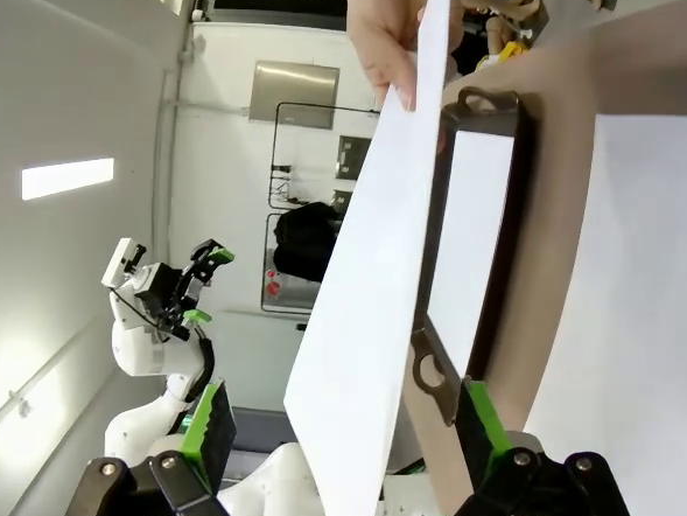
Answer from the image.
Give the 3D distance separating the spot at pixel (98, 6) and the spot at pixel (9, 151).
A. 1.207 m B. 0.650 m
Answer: A.
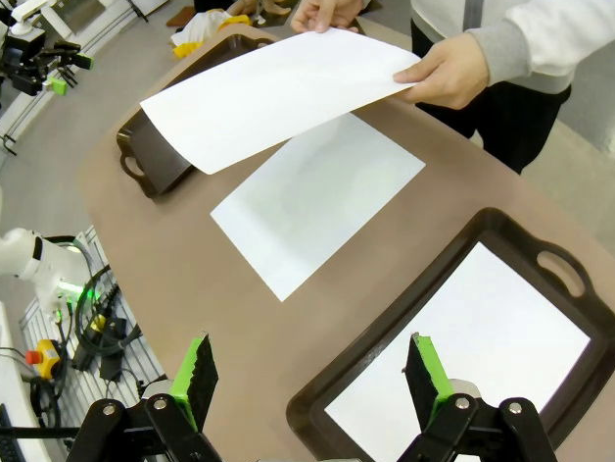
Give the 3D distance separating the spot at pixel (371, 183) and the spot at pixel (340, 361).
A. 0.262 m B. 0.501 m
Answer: A.
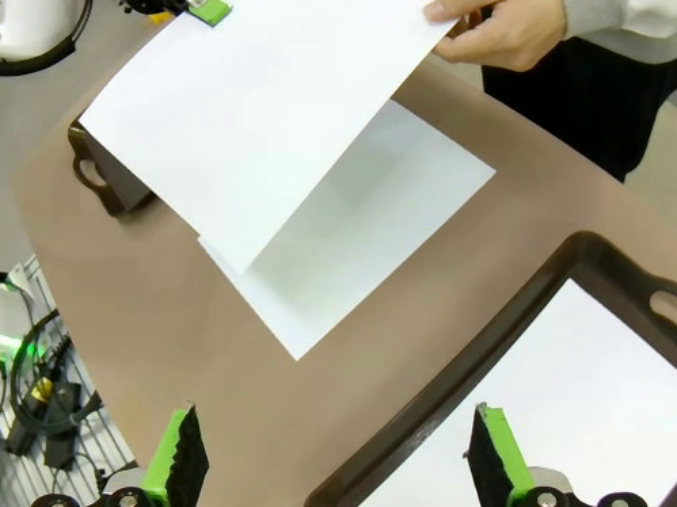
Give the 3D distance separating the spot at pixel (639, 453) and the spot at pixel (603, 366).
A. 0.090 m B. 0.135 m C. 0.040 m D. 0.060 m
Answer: A.
